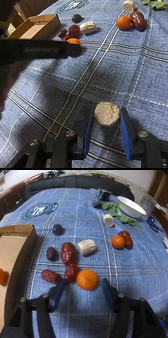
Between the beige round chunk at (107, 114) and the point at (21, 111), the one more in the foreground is the beige round chunk at (107, 114).
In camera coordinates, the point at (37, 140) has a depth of 76 millimeters.
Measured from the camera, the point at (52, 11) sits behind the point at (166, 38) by 268 millimeters.
